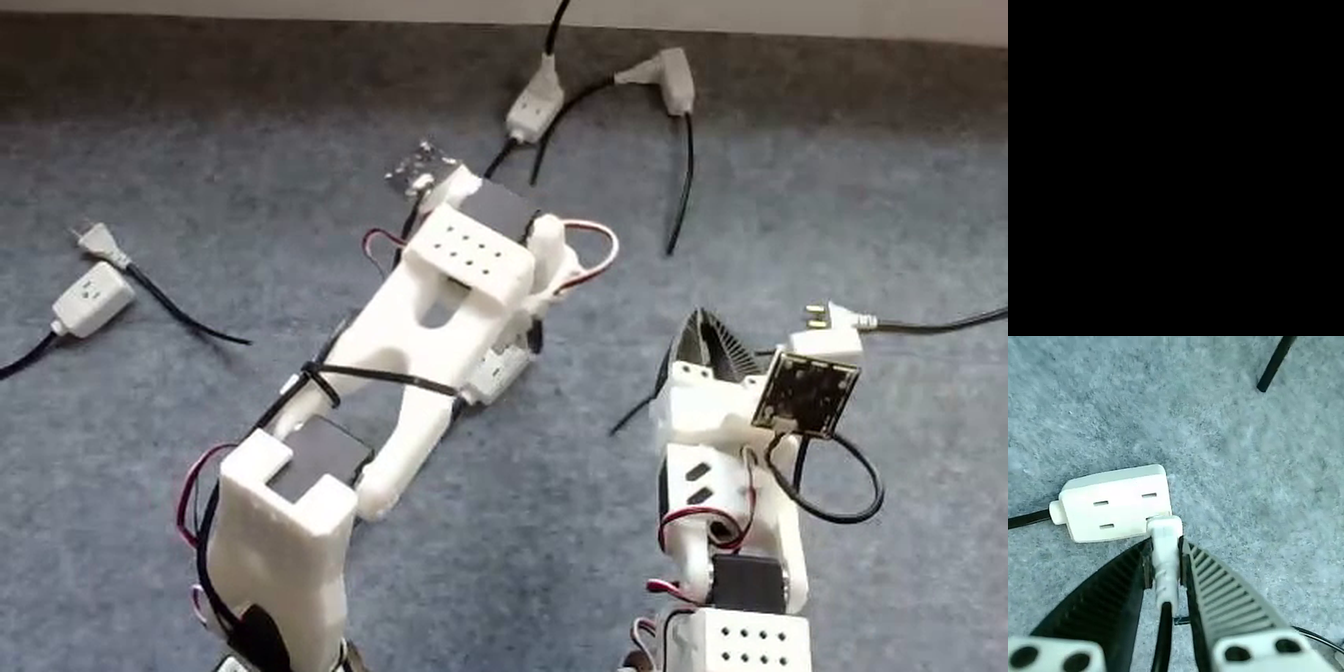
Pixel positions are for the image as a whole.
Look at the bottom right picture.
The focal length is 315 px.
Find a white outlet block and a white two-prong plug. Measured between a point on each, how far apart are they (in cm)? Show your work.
White outlet block: at (1114, 504), depth ~ 14.2 cm
White two-prong plug: at (1163, 535), depth ~ 13.5 cm
Gap across the image ~ 2.6 cm
Depth gap = 14.2 - 13.5 = 0.7 cm
Straight-line distance = sqrt(gap across the image**2 + depth gap**2) = sqrt(2.6**2 + 0.7**2) = 2.7 cm
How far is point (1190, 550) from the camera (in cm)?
12.0
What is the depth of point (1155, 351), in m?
0.138
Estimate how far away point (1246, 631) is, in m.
0.079
